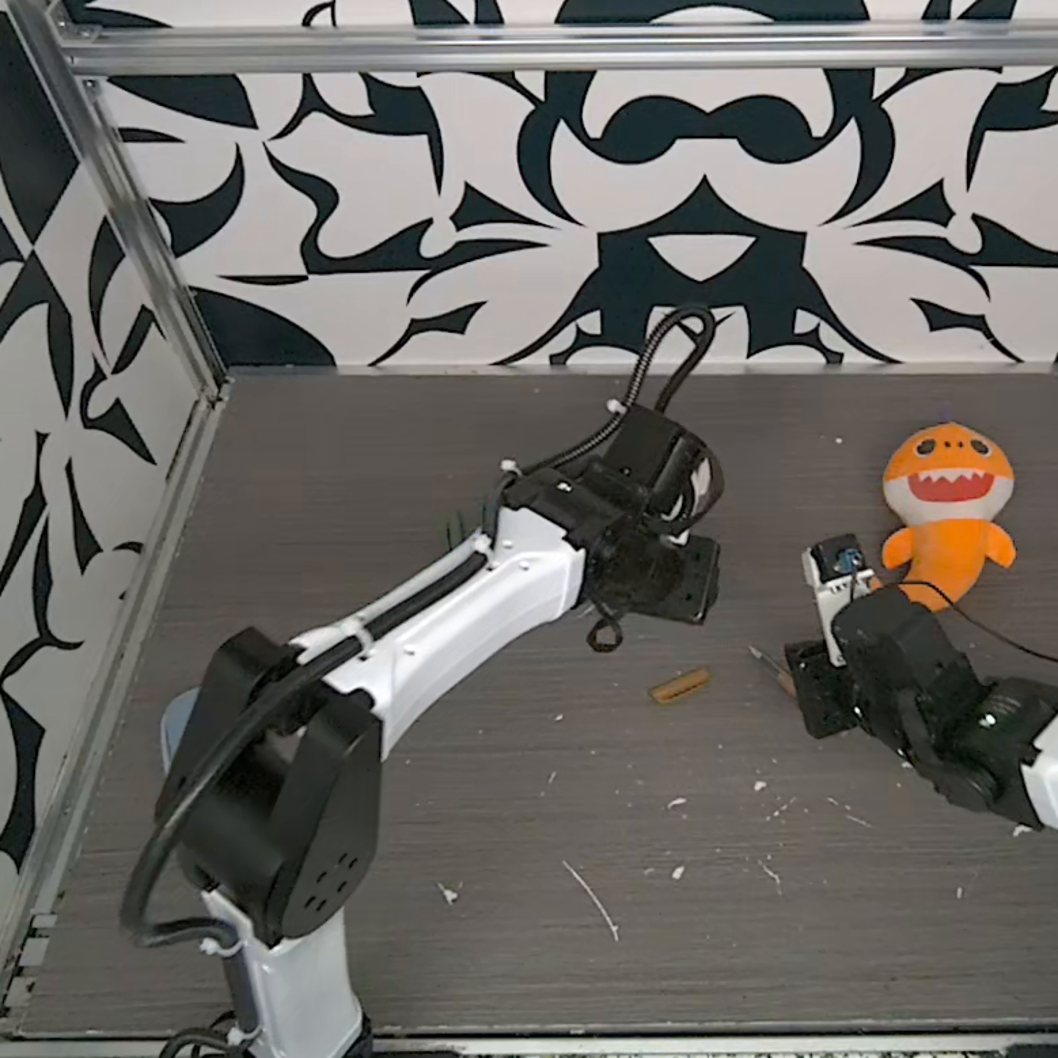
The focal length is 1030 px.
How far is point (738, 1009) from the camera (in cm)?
79.7
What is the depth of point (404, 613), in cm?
52.6
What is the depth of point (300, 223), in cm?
113.3
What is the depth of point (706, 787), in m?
0.91
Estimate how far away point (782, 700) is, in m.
0.97
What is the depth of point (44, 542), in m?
0.96
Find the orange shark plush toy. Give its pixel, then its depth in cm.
(945, 484), 103.0 cm
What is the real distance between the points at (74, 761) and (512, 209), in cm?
70.8
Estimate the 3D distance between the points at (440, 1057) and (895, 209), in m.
0.91
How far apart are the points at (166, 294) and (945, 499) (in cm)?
89.4
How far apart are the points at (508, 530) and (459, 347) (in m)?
0.69
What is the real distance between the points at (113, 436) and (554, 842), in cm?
64.4
